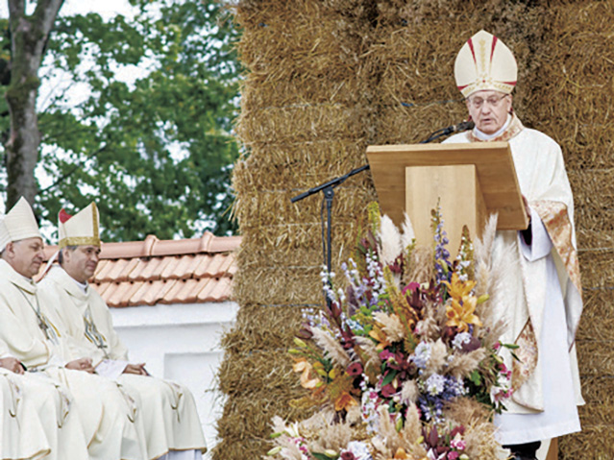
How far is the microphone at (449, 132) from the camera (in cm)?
962.1
